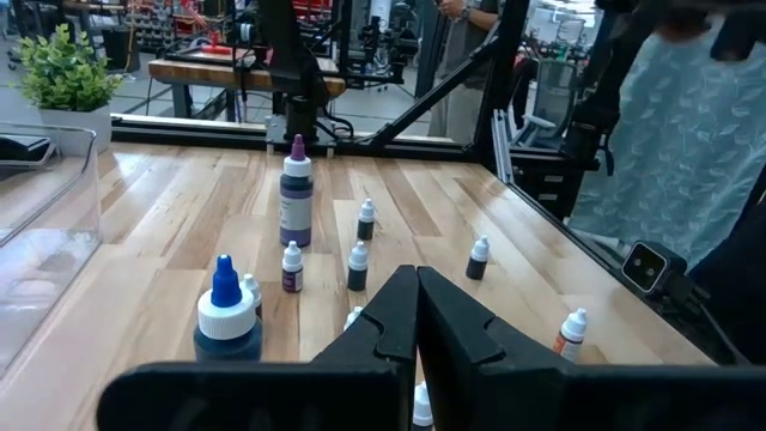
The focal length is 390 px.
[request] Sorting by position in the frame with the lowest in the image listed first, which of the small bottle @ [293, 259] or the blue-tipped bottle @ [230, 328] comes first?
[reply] the blue-tipped bottle
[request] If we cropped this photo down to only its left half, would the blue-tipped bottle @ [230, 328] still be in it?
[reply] yes
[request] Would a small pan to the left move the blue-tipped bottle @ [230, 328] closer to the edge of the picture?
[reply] no
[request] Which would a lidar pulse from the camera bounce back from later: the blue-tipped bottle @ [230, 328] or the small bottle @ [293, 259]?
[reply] the small bottle
